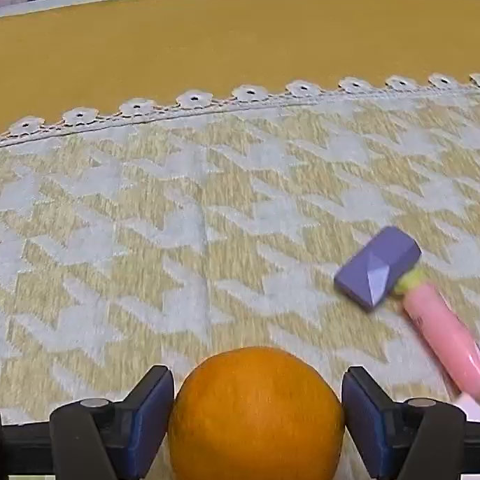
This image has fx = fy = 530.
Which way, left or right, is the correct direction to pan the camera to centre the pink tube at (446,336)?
Right

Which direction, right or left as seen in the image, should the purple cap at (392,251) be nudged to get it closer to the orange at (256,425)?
Left

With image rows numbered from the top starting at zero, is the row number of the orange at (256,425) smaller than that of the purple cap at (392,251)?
No

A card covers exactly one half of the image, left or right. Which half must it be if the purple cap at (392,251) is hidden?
Right

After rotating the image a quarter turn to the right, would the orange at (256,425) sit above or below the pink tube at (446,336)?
Above

